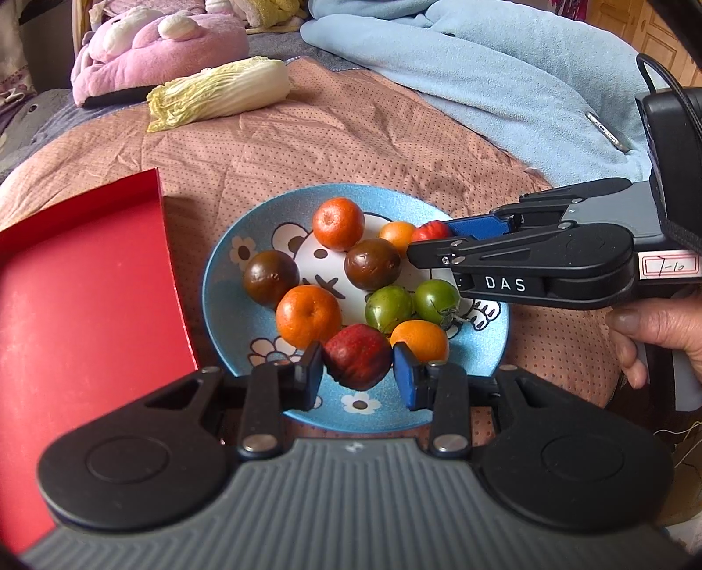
* **the small red fruit near column 359, row 353 est. width:** 3.1 centimeters
* **the small red fruit near column 359, row 353 to the red tray near column 93, row 331 dist:** 18.9 centimeters
* **camera-nearest of the red tray and the small red fruit near column 359, row 353:** The small red fruit
